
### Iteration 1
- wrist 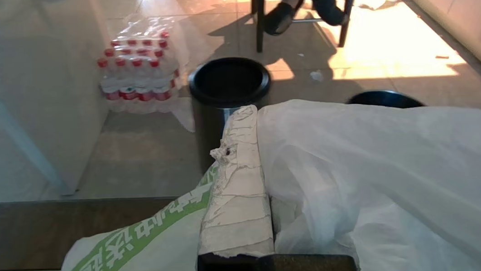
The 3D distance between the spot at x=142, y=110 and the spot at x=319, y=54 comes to 83.4 centimeters.
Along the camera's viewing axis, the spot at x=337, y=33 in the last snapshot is 148.5 centimeters out.

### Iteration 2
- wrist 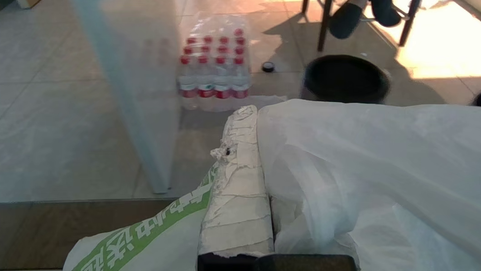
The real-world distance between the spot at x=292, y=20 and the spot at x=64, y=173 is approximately 133.9 centimeters.
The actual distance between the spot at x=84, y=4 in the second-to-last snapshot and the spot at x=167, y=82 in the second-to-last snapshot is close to 36.3 centimeters.
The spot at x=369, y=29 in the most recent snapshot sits 152.6 centimeters from the camera.
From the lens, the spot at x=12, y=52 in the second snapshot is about 148.1 centimeters away.
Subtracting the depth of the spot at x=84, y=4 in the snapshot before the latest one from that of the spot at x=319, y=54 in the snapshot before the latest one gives 42.0 centimeters.
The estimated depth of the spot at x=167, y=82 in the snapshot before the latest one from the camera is 103.9 centimeters.
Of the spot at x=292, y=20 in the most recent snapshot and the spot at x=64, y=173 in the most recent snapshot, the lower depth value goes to the spot at x=64, y=173 in the most recent snapshot.
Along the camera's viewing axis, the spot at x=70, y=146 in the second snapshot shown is 101.6 centimeters out.
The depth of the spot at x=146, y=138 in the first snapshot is 103.0 centimeters.
